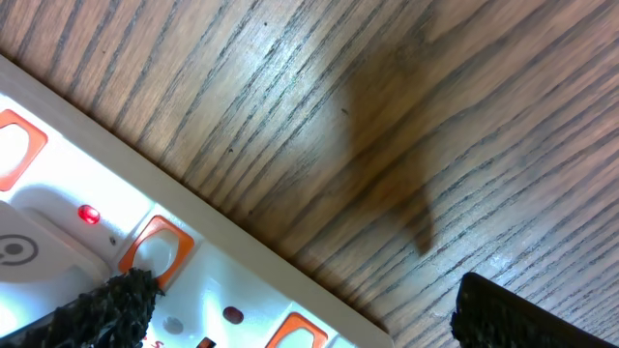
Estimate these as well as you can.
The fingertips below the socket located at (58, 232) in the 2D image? Yes.
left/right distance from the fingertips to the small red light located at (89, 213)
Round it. 7 cm left to line up with the small red light located at (89, 213).
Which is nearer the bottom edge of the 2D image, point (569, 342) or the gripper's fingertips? Point (569, 342) is closer to the bottom edge than the gripper's fingertips.
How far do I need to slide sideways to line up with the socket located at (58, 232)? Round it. Best guess: 7 cm left.
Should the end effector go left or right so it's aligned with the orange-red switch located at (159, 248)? Confirmed: left.
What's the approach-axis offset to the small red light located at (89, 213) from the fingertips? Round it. Looks like 1 cm.
